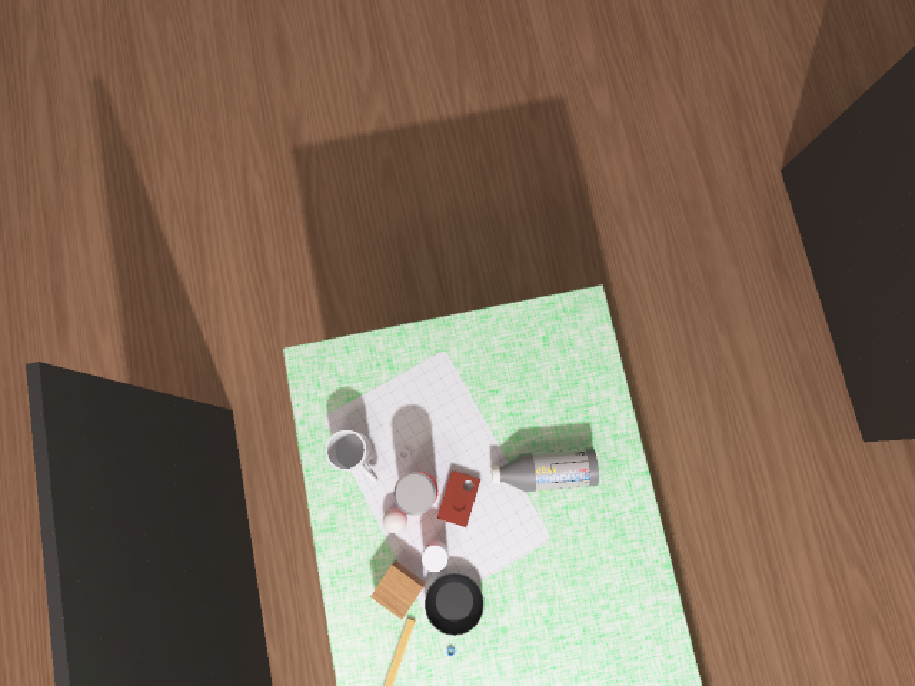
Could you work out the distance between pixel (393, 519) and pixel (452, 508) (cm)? Around 10 cm
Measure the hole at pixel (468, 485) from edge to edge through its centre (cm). Around 2 cm
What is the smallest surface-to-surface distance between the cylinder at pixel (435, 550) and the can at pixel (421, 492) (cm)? Around 5 cm
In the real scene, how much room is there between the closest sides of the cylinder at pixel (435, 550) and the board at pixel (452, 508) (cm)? Around 4 cm
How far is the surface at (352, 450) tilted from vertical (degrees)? Around 90°
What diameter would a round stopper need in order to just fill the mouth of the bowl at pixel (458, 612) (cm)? Around 9 cm
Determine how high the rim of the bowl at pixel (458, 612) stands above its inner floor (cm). Around 2 cm
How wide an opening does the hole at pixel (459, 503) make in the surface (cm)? Around 2 cm
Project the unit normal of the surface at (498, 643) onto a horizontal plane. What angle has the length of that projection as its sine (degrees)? Around 0°
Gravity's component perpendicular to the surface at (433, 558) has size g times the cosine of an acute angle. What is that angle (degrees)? Around 0°
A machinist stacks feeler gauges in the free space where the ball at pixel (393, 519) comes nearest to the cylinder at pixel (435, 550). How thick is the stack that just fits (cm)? Around 5 cm
